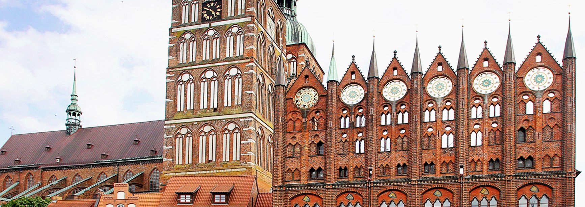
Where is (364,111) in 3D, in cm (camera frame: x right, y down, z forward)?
(466, 54, 5192)

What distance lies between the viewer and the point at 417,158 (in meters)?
49.3

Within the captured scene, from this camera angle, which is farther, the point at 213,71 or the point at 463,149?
the point at 213,71

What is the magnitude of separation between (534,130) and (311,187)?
46.7 ft

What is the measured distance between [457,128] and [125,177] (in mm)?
40829

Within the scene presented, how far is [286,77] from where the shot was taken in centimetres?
7456

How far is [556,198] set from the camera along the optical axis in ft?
150

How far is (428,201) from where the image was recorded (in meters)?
48.9

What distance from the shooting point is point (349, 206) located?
50734 millimetres

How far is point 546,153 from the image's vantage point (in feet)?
153

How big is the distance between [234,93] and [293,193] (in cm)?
1607

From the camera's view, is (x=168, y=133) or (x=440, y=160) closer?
(x=440, y=160)

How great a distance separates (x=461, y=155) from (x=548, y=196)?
545cm

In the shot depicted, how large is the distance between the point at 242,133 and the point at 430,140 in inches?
770

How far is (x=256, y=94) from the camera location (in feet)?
217

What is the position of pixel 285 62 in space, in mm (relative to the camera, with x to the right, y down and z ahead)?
(-657, -3876, 76363)

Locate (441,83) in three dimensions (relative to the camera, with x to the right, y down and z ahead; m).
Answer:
(9.29, -1.24, 50.33)

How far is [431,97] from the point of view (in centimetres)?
5032

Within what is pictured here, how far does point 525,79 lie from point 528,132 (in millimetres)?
3239

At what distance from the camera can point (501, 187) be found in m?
47.1
